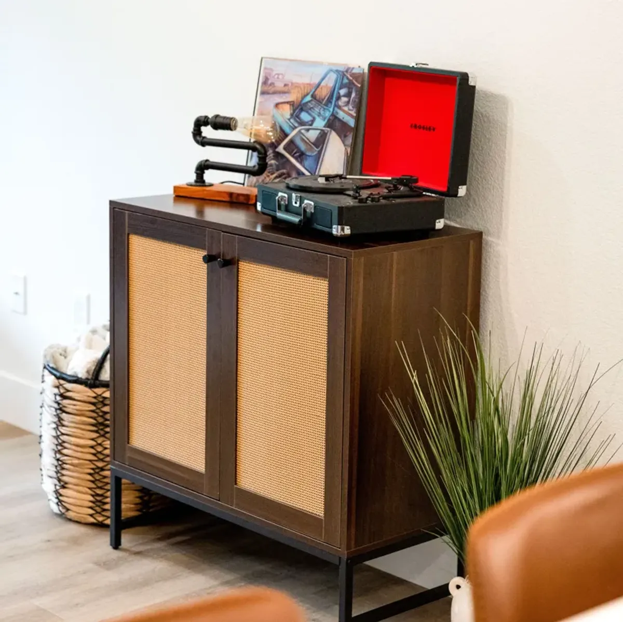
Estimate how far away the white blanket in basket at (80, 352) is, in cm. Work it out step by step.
Opposite edges: (43, 355), (108, 355)
Actual size ≈ 17.8 cm
Size in pixels = 108 - 43 = 65 px
Focal length ≈ 1820 px
Depth = focal length * actual size / size in pixels = 1820 * 17.8 / 65 = 498.4 cm
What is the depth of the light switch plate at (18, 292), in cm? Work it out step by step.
Opposite edges: (18, 275), (18, 314)
Actual size ≈ 13.2 cm
Size in pixels = 314 - 275 = 39 px
Depth = focal length * actual size / size in pixels = 1820 * 13.2 / 39 = 616.0 cm
